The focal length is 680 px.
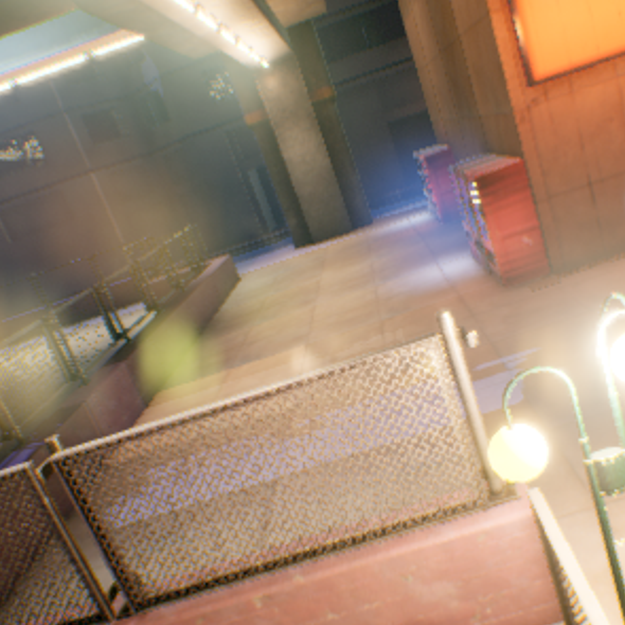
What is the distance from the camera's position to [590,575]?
452 cm

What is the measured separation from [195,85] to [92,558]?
101 feet

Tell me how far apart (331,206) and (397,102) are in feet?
42.1

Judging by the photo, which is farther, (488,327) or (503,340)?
(488,327)

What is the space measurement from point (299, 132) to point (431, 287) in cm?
1221

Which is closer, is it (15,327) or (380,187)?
(15,327)

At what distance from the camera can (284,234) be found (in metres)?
35.0

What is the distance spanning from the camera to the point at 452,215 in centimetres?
2001

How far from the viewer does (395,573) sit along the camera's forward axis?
4113 mm

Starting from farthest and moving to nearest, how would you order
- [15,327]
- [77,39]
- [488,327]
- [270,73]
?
[15,327] → [270,73] → [77,39] → [488,327]

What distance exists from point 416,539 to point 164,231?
36.3 meters

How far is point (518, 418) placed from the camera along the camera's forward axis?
23.3ft

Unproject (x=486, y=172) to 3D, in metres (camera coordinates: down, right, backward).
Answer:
(-2.32, 2.96, -11.37)

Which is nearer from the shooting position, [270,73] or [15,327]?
[270,73]

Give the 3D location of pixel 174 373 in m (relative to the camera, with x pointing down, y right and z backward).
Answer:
(1.31, -2.76, -14.22)

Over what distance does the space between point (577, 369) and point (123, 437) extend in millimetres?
5618

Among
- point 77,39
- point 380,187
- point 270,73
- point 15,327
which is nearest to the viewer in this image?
point 77,39

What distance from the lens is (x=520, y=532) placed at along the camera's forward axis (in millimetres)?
3992

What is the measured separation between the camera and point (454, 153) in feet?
62.9

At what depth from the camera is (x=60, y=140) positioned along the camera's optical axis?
3601 centimetres

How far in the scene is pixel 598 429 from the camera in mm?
6309

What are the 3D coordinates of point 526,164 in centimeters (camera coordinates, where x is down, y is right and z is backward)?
(-242, 357, -1112)

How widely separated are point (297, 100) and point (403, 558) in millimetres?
21686
